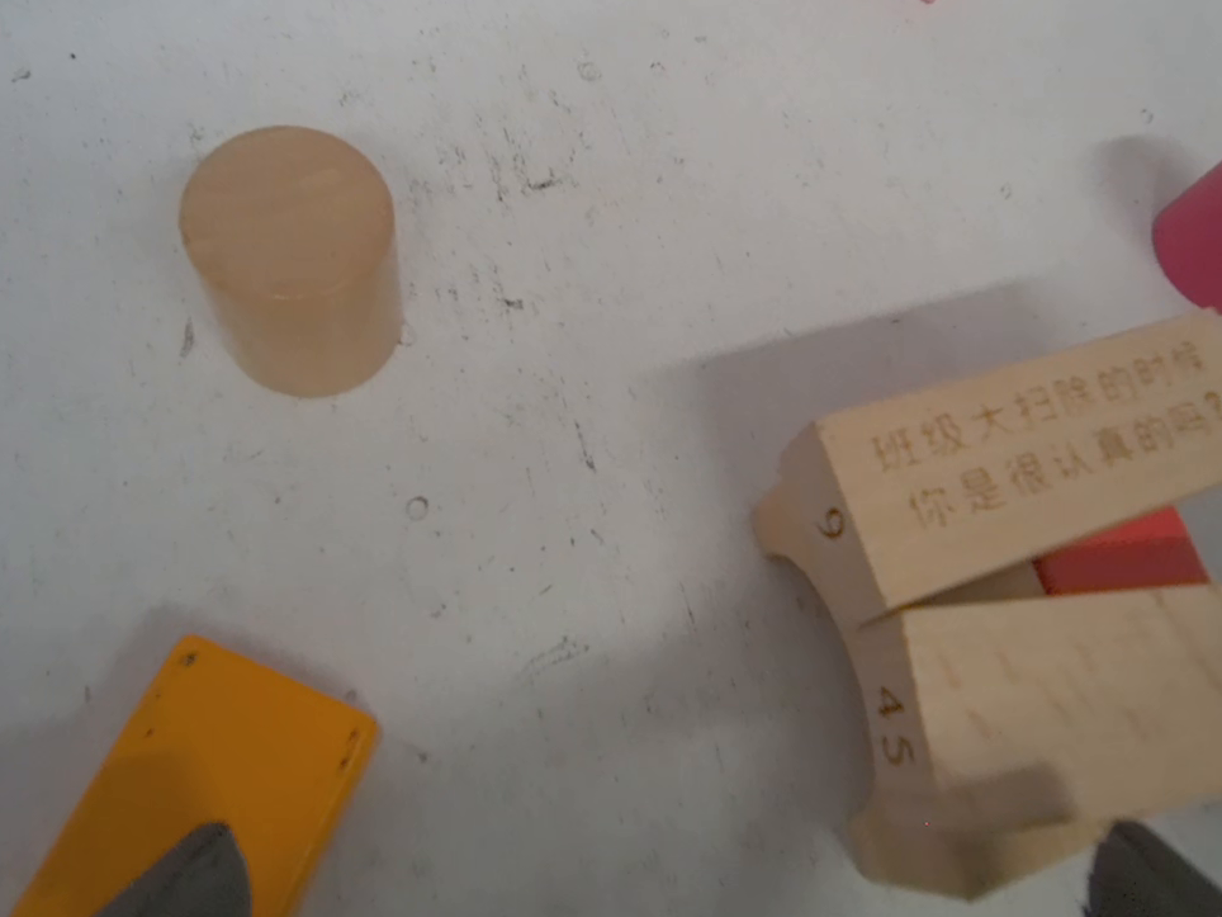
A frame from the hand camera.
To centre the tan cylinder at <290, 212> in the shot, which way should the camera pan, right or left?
Left.
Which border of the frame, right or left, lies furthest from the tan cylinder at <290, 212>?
Right.
